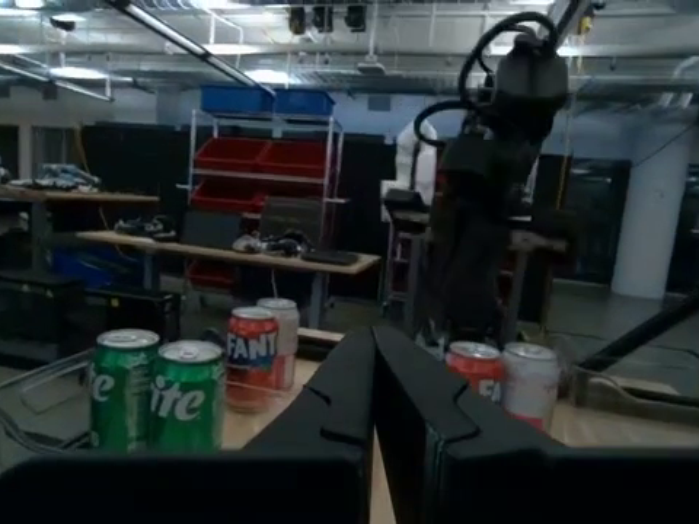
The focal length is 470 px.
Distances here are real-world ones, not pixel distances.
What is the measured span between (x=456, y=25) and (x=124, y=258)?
12.109 feet

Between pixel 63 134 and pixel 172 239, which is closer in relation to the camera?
pixel 172 239

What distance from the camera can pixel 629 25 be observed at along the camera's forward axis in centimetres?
430.7

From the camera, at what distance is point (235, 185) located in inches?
150.32

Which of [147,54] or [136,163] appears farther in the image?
[147,54]

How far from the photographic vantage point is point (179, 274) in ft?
12.293

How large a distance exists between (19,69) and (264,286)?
4.041m

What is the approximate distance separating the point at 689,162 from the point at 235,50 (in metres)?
4.722

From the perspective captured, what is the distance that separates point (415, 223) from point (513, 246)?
10.4 centimetres

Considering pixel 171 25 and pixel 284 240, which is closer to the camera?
pixel 284 240

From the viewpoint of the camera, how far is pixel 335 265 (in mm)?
2695

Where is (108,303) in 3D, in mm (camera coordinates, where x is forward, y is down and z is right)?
(2619, 238, -1385)

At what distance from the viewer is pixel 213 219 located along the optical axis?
316.6 cm

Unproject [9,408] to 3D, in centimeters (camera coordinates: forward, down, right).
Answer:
(35.0, 11.4, -26.6)

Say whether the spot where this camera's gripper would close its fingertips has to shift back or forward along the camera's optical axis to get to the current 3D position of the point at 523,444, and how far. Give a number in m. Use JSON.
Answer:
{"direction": "back", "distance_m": 0.052}

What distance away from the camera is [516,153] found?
16.92 inches

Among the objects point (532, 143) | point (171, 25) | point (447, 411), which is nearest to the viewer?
point (447, 411)

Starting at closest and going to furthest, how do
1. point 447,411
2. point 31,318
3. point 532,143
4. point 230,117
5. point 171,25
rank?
point 447,411 → point 532,143 → point 31,318 → point 230,117 → point 171,25

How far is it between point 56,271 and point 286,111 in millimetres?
2208

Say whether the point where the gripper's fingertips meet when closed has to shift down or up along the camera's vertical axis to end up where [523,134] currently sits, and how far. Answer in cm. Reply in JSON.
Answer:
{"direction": "up", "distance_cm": 13.7}

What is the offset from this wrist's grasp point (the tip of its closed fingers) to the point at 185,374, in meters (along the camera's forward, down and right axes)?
(0.282, 0.076, -0.144)

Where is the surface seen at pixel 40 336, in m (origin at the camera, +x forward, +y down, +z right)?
(2.738, 0.456, -1.881)

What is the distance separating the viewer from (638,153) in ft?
16.285

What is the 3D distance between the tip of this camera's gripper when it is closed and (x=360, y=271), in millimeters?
2592

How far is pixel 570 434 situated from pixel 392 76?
471.0cm

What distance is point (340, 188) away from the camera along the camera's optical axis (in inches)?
151.07

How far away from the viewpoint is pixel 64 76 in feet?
16.240
